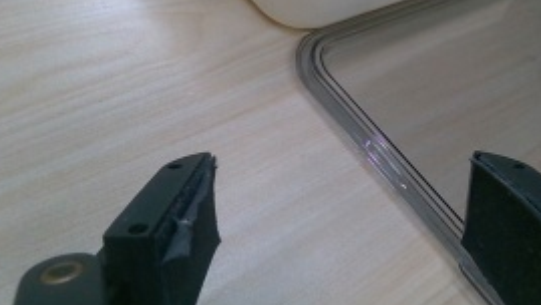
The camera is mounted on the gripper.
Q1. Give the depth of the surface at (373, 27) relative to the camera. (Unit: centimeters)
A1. Its depth is about 24.4 cm.

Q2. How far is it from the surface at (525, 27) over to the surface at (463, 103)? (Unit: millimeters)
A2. I get 106 mm.

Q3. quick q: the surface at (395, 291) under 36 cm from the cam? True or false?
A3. true

